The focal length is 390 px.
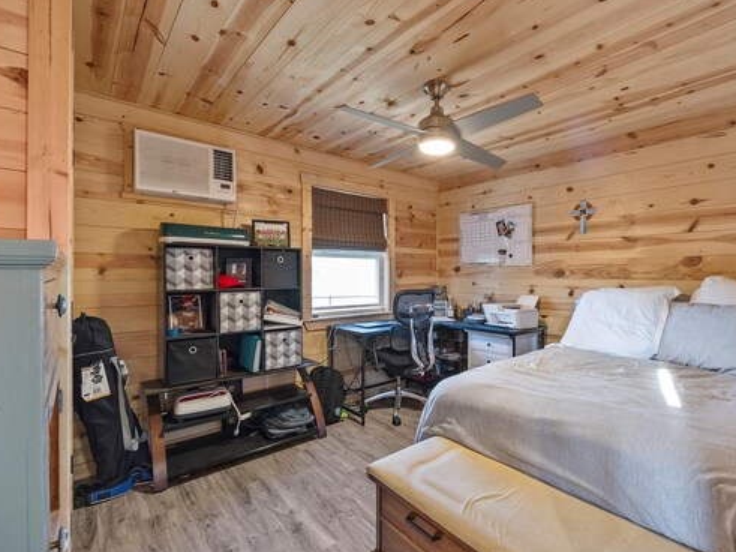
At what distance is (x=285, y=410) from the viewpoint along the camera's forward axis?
124 inches

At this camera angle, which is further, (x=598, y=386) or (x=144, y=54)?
(x=144, y=54)

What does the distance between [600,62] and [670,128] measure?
122cm

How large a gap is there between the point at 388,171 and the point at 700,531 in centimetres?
366

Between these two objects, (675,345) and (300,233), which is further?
(300,233)

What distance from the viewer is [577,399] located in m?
1.53

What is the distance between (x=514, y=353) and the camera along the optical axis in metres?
3.10

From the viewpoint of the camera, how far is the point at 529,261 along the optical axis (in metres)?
3.59

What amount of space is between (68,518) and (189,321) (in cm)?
149

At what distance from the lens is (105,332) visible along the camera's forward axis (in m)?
2.48

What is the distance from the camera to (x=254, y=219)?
3.25 meters

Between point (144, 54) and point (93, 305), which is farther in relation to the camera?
point (93, 305)

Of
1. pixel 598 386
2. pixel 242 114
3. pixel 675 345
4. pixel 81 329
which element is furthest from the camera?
pixel 242 114

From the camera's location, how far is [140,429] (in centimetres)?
263

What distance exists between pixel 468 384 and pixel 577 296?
1942 mm

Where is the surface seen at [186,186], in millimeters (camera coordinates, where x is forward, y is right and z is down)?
(2913, -1237, -622)

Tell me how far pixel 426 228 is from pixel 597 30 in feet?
9.35

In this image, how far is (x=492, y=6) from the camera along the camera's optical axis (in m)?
1.62

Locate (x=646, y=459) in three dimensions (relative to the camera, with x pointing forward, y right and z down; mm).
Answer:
(1143, 881, 579)

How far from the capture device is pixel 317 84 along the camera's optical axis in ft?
7.86

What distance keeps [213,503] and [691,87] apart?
3.65 m

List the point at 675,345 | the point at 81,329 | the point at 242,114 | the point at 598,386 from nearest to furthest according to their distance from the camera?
the point at 598,386
the point at 675,345
the point at 81,329
the point at 242,114

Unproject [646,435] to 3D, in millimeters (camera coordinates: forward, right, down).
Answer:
(1201, 926, 529)
